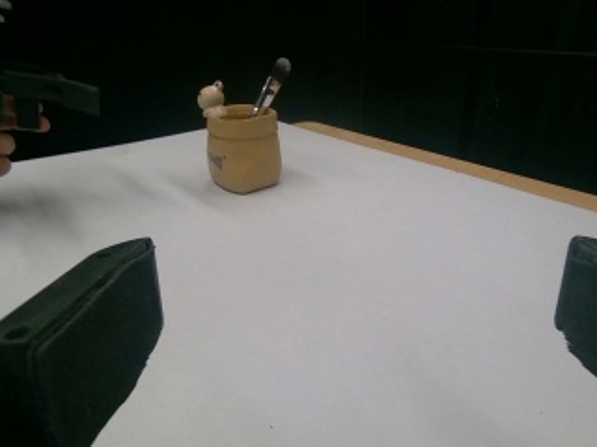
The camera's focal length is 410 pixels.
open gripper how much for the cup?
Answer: 7.3 centimetres
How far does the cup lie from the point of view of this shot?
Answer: 40.5 centimetres
